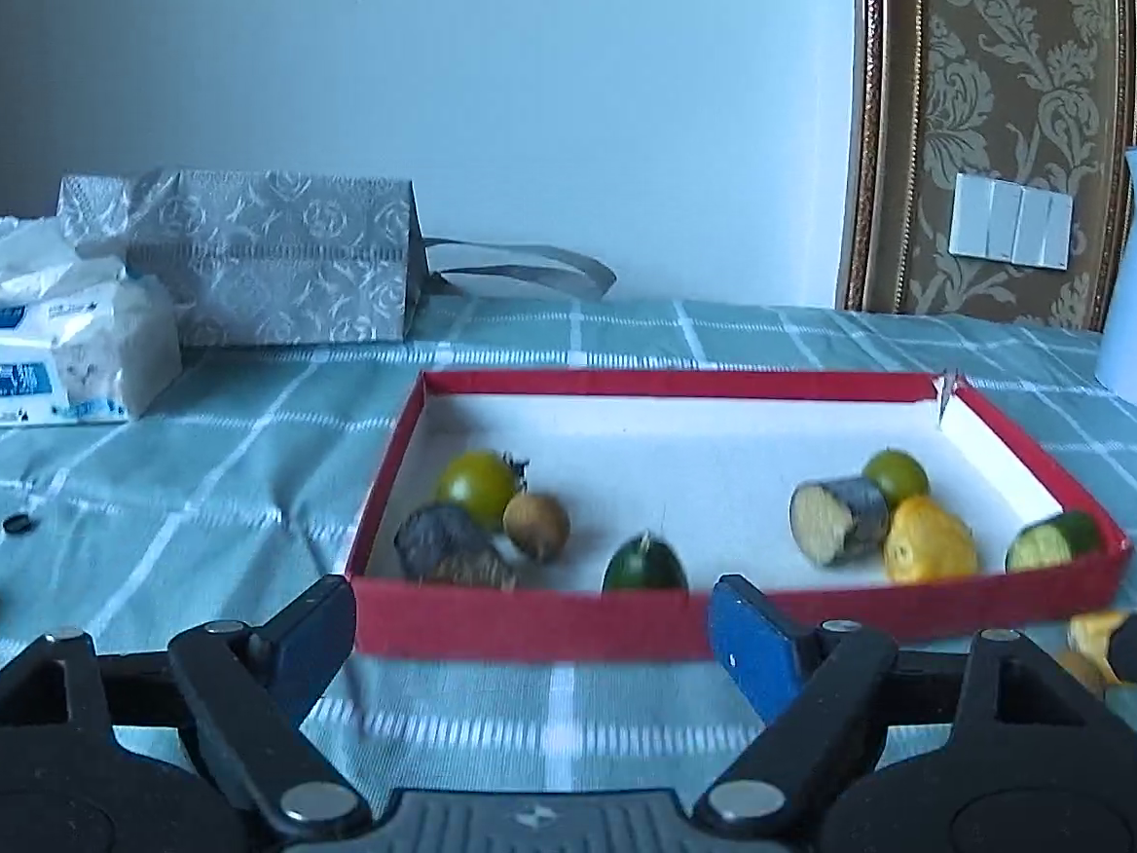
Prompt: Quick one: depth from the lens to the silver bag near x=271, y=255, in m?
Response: Roughly 0.499 m

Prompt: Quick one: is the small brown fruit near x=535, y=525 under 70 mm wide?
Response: Yes

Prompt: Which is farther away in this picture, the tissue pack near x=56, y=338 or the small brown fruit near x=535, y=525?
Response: The tissue pack

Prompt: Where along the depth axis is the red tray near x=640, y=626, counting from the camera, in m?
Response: Roughly 0.225 m

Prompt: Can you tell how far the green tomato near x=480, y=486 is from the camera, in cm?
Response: Roughly 29.3 cm

